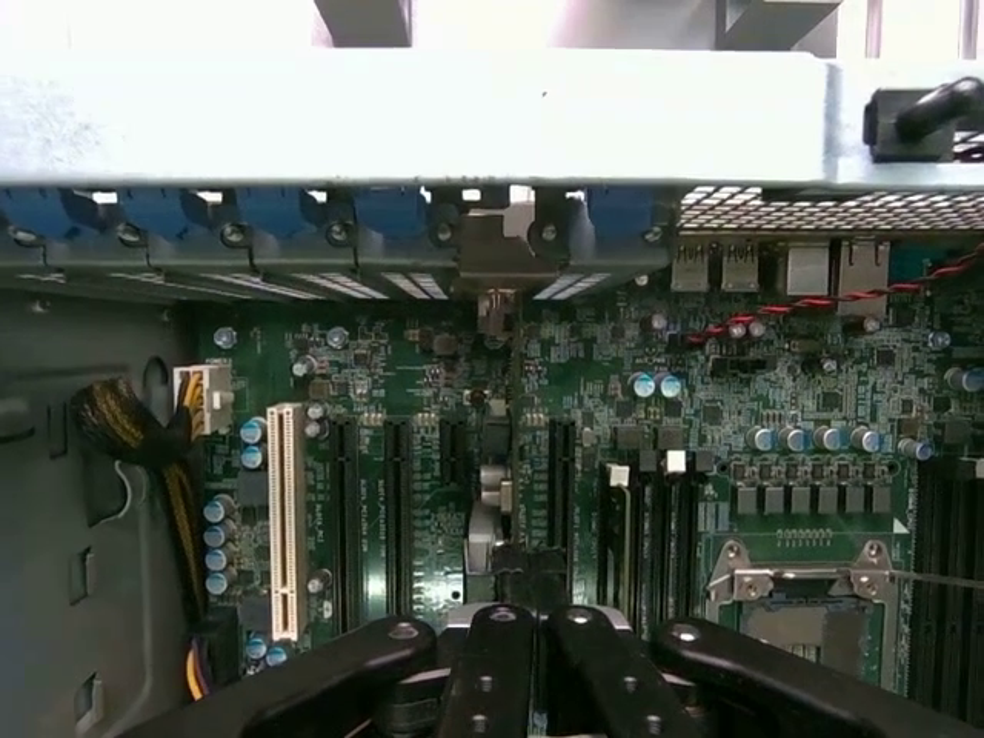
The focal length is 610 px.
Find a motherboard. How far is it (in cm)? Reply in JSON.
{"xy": [729, 477], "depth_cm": 23.1}
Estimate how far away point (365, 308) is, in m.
0.226
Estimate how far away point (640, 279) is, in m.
0.214
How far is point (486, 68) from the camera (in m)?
0.075
